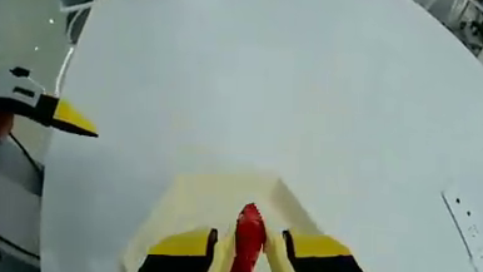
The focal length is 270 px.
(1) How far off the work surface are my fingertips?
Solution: 17.0 centimeters
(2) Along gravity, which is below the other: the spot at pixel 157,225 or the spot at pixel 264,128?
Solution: The spot at pixel 264,128
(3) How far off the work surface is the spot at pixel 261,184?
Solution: 2.5 centimeters
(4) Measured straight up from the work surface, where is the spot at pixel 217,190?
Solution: 1.6 centimeters
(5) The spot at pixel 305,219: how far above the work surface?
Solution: 2.9 centimeters
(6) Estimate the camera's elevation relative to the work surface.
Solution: 30.1 centimeters
